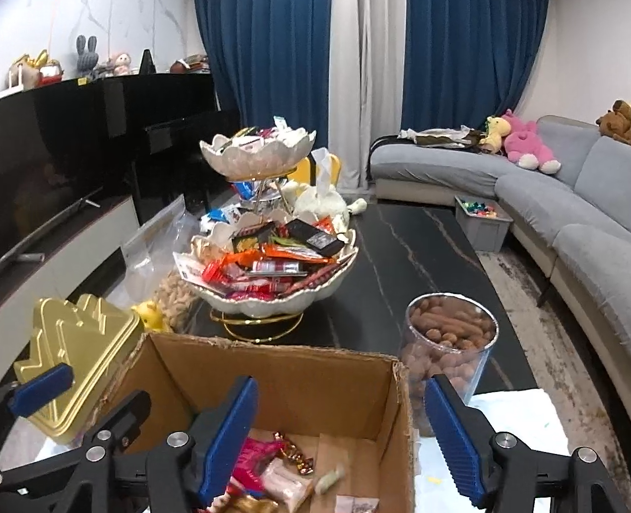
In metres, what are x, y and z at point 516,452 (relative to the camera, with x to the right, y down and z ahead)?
(0.056, 0.053, 0.058)

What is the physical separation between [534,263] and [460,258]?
108.5cm

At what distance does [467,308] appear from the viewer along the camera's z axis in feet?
0.971

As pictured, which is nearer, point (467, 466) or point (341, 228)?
point (467, 466)

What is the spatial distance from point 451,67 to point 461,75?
0.103m

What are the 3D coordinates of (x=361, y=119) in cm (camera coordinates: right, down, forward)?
(34.2, -109.2, 222.9)

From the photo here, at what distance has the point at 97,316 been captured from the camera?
303 millimetres

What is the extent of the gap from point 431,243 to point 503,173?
3.985ft

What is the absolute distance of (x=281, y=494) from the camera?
220mm

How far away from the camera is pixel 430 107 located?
2148 mm

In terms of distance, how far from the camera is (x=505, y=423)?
0.277 meters

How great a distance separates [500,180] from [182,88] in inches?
87.93

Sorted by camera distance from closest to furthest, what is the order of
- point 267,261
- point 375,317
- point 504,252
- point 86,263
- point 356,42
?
point 267,261, point 375,317, point 86,263, point 504,252, point 356,42

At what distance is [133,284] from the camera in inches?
17.26

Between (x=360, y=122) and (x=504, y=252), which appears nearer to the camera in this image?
(x=504, y=252)

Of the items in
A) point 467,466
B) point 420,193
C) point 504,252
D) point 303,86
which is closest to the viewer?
point 467,466

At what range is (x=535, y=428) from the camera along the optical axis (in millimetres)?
260

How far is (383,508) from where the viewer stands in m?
0.193

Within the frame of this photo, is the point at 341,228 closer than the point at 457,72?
Yes

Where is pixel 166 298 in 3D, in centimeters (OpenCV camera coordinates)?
(-27.7, 7.0, 51.5)

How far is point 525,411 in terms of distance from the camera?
0.287 meters

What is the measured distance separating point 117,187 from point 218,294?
5.092 ft

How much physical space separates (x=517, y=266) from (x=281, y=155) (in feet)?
4.646
